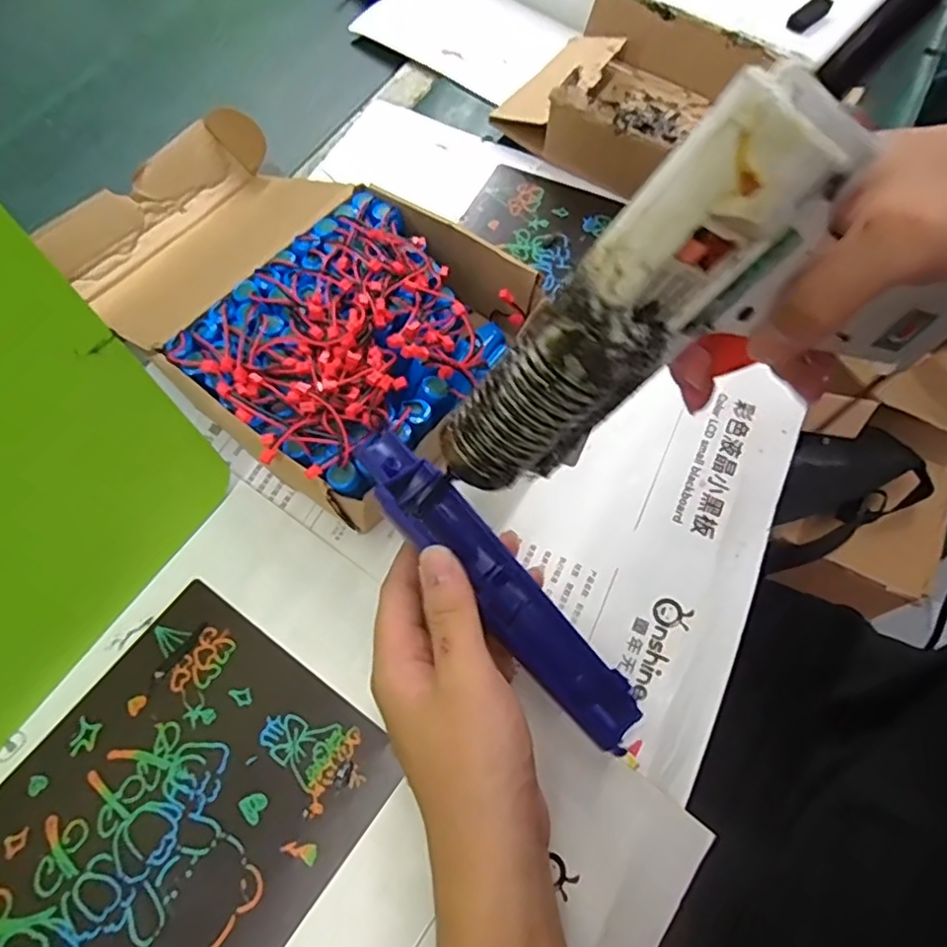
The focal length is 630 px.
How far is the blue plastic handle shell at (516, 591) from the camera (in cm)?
27.7
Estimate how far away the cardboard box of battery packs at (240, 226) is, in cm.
37.9
